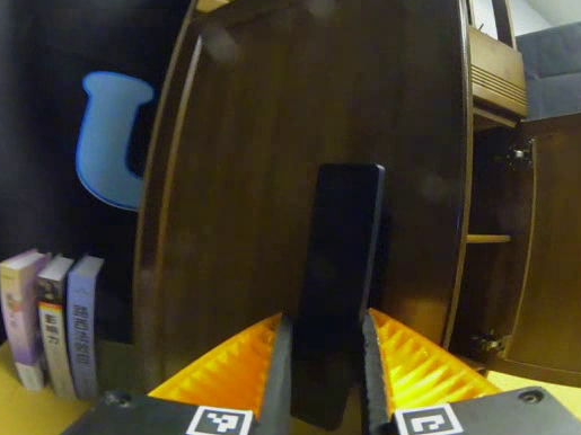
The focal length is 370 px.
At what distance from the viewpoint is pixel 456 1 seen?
0.118m

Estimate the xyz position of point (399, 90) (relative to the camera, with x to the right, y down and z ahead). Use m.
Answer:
(0.048, -0.062, 0.142)

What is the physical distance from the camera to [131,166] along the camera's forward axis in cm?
70.1

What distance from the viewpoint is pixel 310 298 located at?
13.7 centimetres

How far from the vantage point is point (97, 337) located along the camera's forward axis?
42.8cm

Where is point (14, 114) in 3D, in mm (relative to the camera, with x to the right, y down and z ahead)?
(-579, -199, 555)

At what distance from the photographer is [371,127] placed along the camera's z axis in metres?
0.152

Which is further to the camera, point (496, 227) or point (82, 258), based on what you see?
point (496, 227)

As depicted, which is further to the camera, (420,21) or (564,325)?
(564,325)

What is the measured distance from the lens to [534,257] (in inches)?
19.73

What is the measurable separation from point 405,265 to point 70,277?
1.376 ft

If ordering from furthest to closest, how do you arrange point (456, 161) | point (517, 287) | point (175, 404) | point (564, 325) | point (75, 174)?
point (75, 174) > point (517, 287) > point (564, 325) > point (456, 161) > point (175, 404)

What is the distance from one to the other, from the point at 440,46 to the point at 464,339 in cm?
68.6

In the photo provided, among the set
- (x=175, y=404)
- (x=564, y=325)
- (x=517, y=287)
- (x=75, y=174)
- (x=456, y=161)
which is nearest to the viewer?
(x=175, y=404)

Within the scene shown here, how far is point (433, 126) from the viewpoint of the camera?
0.132 metres

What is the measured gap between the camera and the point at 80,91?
623mm

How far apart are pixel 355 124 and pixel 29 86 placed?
0.745 metres

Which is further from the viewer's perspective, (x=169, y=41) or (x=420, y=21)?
(x=169, y=41)

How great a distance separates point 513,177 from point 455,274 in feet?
1.743

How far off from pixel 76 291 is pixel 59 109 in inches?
17.93

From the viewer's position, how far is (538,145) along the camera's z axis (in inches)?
19.10

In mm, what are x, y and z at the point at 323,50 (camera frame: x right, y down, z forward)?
(17, -101, 173)

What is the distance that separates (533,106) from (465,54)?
4.768 feet
